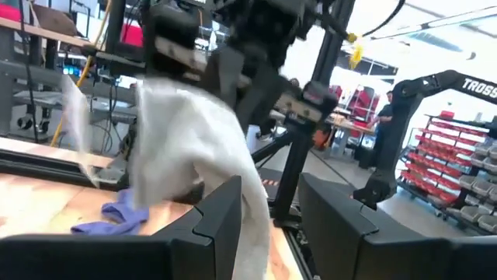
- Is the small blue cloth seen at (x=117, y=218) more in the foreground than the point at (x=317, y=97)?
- Nope
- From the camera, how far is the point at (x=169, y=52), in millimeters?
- 224 mm
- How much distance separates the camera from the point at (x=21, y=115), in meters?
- 2.228 m
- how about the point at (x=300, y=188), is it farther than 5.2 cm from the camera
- Yep
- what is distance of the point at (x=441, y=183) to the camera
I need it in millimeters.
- 3258 mm
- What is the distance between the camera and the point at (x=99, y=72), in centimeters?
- 94.9 cm
